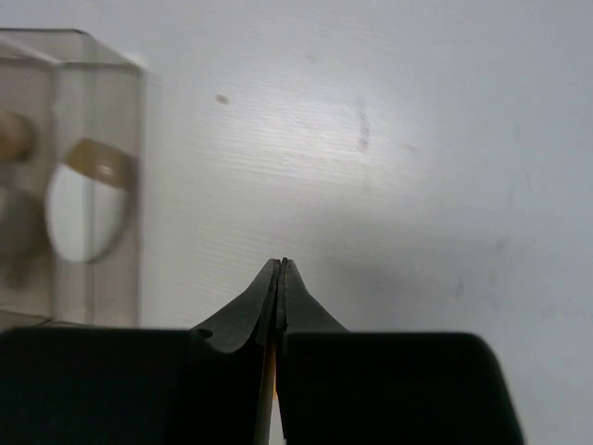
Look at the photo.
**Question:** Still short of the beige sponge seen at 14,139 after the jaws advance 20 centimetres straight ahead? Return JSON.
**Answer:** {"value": false}

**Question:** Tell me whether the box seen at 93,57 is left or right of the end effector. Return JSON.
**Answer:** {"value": "left"}

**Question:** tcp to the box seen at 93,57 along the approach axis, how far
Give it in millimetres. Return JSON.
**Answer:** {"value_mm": 208}

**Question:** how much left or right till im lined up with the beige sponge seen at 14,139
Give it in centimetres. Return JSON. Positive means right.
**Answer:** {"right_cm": -21.5}

